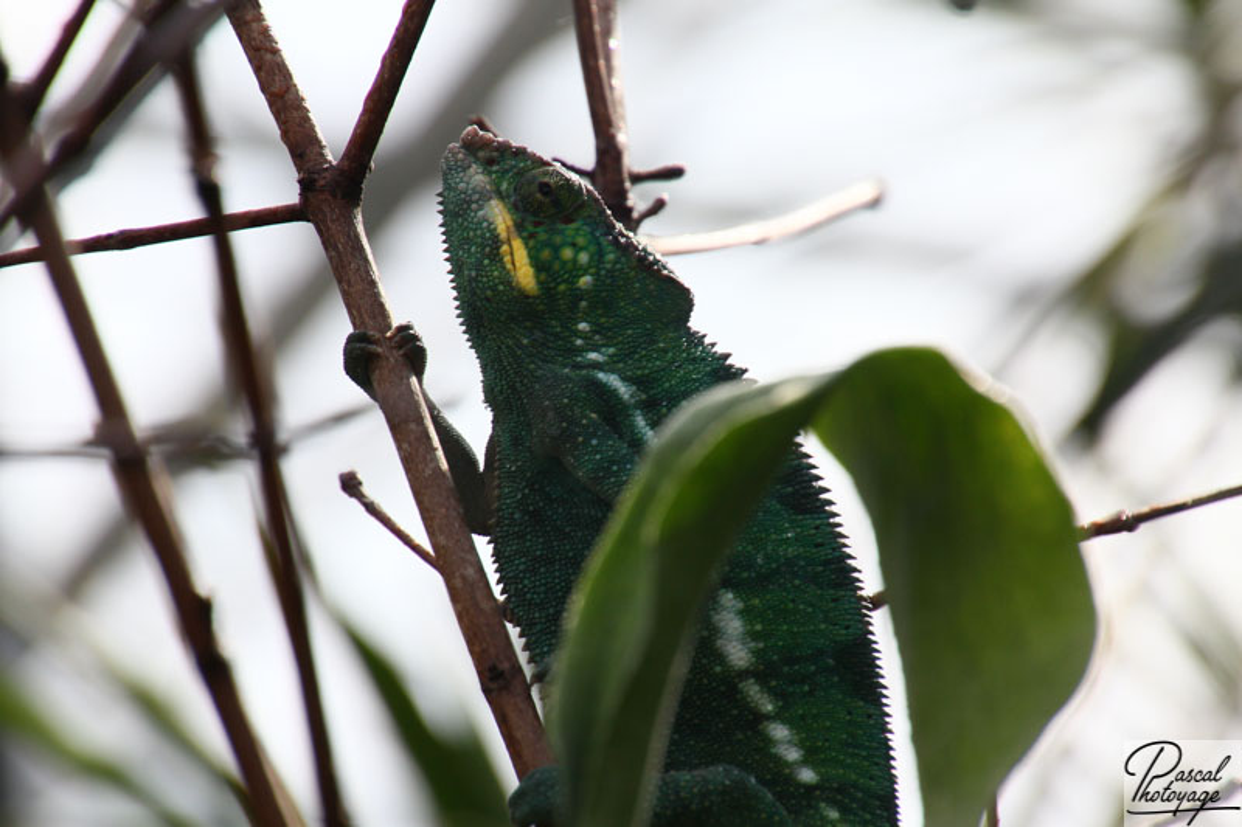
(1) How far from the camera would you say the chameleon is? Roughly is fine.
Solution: 38 centimetres
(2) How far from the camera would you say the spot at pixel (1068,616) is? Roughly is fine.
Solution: 26 centimetres
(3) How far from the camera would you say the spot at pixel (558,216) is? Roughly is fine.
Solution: 41 centimetres
